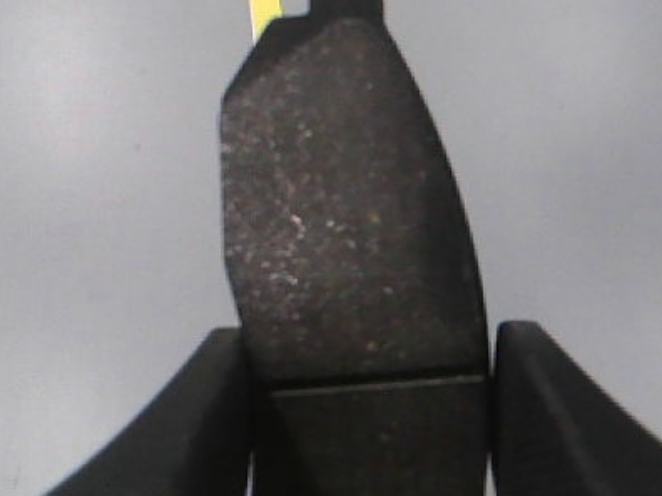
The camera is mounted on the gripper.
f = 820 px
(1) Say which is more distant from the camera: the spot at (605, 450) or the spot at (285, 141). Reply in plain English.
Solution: Between the spot at (605, 450) and the spot at (285, 141), the more distant from the lens is the spot at (285, 141).
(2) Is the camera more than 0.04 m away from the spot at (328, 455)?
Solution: yes
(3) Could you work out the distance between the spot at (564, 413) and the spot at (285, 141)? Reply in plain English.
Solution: The spot at (564, 413) and the spot at (285, 141) are 0.052 m apart.
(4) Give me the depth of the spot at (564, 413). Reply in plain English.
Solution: The spot at (564, 413) lies at roughly 0.082 m from the camera.
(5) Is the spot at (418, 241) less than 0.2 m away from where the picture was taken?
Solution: yes
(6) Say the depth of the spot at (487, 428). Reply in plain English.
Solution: The range from the camera to the spot at (487, 428) is 0.078 m.
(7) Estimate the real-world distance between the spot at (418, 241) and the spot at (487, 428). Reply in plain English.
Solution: The Euclidean distance from the spot at (418, 241) to the spot at (487, 428) measures 0.023 m.
